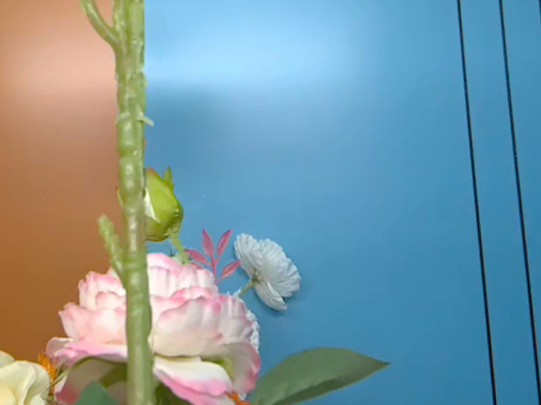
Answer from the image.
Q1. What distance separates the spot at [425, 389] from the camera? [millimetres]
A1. 567 mm

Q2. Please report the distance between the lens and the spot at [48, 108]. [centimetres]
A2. 53.2 cm

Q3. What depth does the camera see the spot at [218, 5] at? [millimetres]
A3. 551 mm

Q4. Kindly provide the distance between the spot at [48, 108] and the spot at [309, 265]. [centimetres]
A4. 29.4 cm

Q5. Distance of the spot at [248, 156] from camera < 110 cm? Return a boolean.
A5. true

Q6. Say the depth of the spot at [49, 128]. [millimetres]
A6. 532 mm

